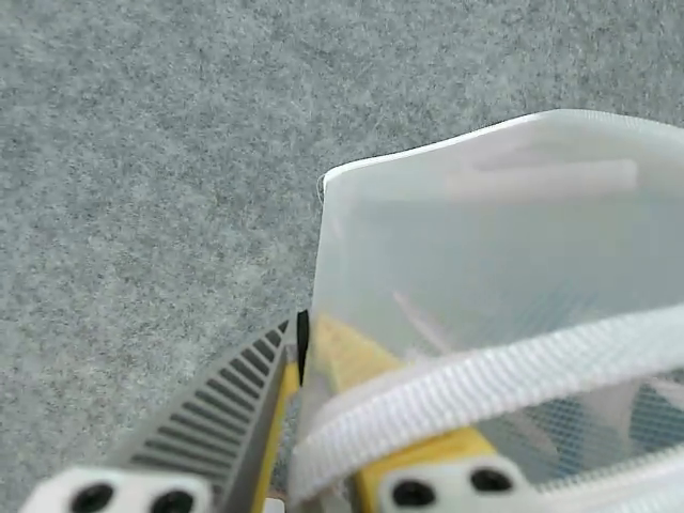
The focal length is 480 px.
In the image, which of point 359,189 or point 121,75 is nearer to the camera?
point 359,189

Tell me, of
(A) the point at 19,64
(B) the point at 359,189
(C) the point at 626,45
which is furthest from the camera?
(C) the point at 626,45

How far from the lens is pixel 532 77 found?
0.263m

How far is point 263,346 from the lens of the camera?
93 mm

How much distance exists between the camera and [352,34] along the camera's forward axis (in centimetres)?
25.2

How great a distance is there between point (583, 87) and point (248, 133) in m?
0.183

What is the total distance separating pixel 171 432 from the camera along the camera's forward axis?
68 mm

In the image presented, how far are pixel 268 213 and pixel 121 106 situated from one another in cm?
9.0

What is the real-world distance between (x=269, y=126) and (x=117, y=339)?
138mm

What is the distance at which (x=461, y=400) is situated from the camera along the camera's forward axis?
0.225 feet

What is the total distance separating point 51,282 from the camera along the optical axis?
25.2 centimetres

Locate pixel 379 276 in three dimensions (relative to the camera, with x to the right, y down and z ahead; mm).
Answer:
(20, 10, 196)

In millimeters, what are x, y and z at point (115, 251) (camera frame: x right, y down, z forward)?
(-112, 0, 254)

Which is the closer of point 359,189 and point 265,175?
point 359,189

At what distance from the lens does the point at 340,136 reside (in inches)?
10.14

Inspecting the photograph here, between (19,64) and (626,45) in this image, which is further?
(626,45)

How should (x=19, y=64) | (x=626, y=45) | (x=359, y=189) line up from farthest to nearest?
(x=626, y=45), (x=19, y=64), (x=359, y=189)

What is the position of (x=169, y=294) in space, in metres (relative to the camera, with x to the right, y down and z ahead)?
(-0.086, 0.023, 0.259)

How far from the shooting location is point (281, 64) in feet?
0.823

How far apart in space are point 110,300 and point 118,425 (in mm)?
68

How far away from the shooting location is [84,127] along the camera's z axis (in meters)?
0.245

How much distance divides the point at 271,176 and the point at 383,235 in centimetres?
8.4

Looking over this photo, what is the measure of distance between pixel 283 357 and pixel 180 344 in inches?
7.37
